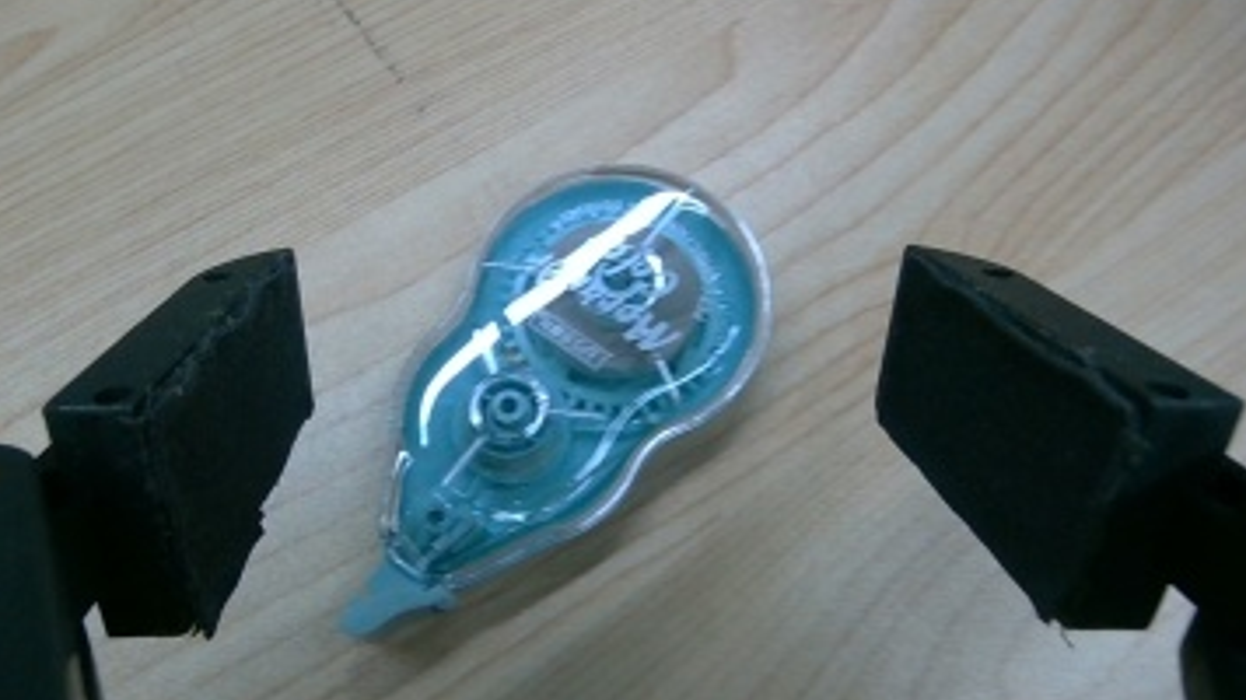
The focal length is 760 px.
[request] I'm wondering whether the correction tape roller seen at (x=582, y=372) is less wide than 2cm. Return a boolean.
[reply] False
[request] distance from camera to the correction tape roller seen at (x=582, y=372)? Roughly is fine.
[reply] 12cm
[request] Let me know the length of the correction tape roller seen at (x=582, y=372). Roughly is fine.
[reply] 8cm
